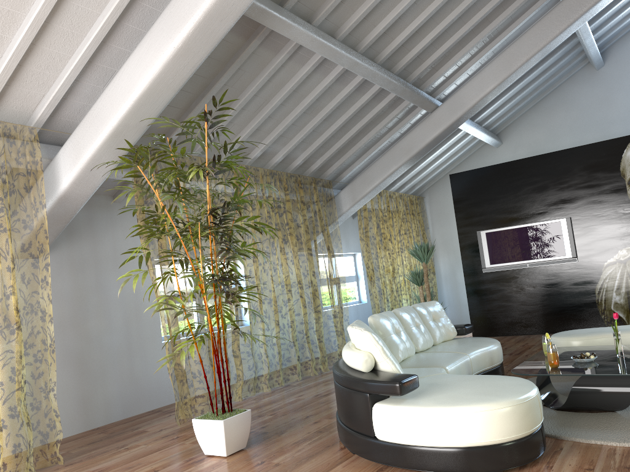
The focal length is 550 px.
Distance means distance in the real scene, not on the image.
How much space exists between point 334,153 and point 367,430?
468 centimetres

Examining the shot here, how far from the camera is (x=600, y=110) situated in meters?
9.05

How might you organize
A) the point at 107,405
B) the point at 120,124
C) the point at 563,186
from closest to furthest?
1. the point at 120,124
2. the point at 107,405
3. the point at 563,186

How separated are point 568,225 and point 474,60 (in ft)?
8.83

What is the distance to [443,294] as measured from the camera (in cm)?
1050

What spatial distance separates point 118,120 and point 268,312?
268 inches

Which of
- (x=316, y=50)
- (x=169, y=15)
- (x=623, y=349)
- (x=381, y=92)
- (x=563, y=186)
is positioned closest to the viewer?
(x=169, y=15)

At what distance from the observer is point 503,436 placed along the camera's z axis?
2.84 m

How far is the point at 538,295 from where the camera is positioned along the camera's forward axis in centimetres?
799

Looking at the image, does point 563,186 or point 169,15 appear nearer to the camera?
point 169,15

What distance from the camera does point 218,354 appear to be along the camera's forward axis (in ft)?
12.6

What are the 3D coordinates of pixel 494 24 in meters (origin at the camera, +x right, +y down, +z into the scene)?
(2.16, -2.54, 6.54)

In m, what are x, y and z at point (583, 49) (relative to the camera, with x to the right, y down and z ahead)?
(4.28, -2.97, 8.69)

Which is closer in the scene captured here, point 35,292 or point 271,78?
point 271,78

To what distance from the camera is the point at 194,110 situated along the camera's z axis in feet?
16.8

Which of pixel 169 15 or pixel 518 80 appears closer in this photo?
pixel 169 15

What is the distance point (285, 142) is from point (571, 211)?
167 inches

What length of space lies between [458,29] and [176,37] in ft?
12.7

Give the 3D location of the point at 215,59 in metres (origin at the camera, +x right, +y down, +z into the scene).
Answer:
(-0.87, -1.55, 4.77)

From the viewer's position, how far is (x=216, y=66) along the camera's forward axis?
4857mm

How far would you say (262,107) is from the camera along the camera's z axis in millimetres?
5736

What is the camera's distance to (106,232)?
18.5 ft

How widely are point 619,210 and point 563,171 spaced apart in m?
0.91
